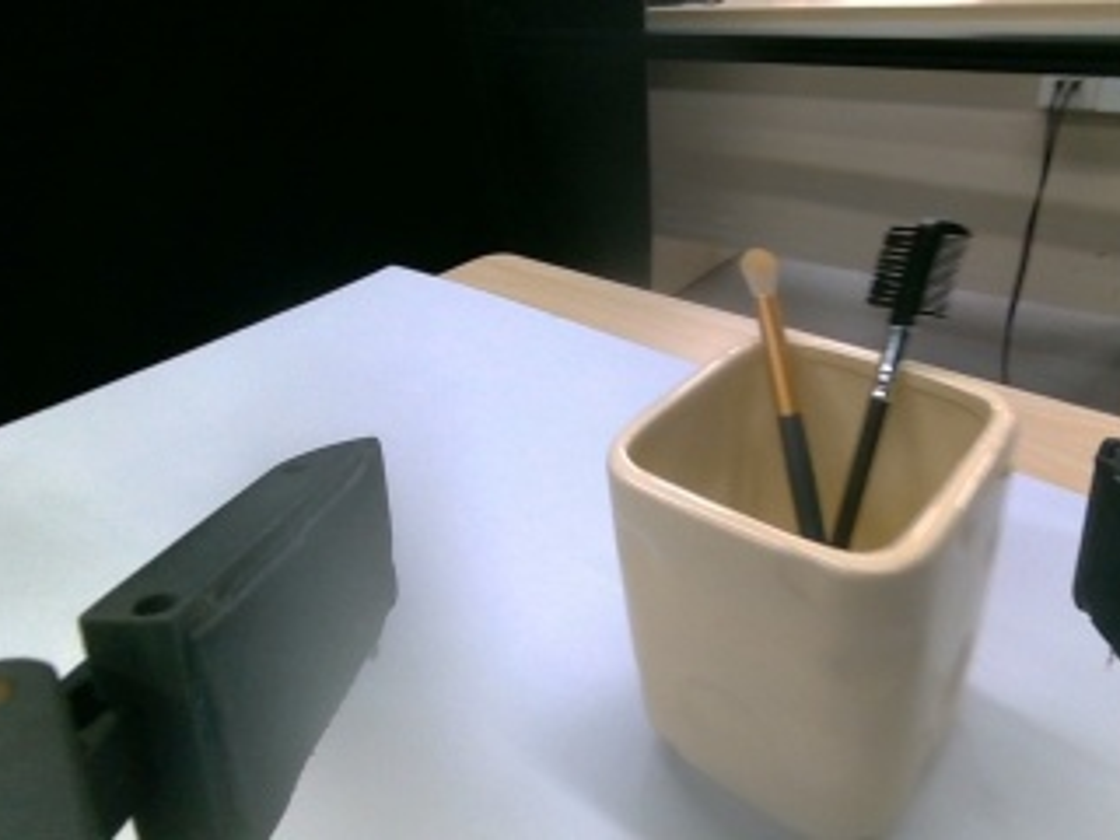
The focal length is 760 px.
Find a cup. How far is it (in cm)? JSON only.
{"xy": [813, 593], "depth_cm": 15.5}
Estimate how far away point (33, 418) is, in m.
0.45
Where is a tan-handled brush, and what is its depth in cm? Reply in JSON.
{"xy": [775, 376], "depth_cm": 22.0}
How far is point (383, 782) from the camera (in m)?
0.24
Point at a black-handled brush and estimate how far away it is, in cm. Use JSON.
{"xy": [894, 351], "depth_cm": 20.6}
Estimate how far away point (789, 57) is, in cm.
104.8
